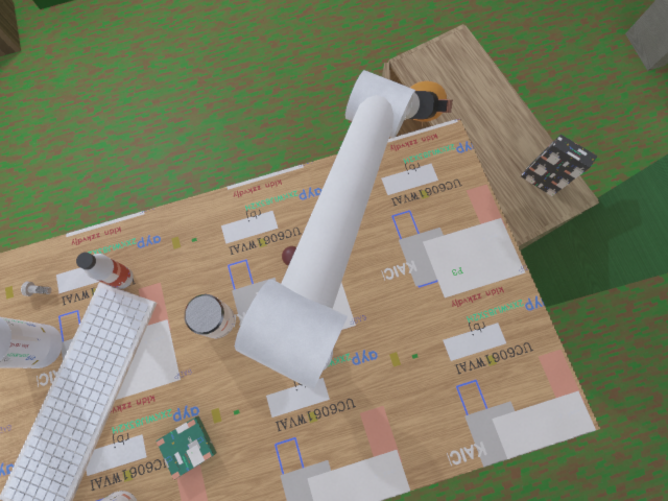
> how far away is the can located at 209,316 from the camera in this shot
Approximately 789 millimetres.
> Which one is more in the foreground, the box located at 186,447 or the point at 243,124?
The nearer one is the box located at 186,447.
> Less than 400 millimetres from the camera: is that where the bolt located at 32,289 is? Reply YES or NO.
NO
> Can you tell me whether the keyboard located at 79,398 or the point at 579,5 is closer to the camera?
the keyboard located at 79,398
> How far does the point at 173,443 lie from the point of view of this shot?
Somewhere near 809 millimetres.
> Which of the point at 326,223 and the point at 115,281 is at the greater distance from the camera?
It would be the point at 115,281.
> What's the range from the camera to the point at 198,203?
The depth is 962 millimetres.
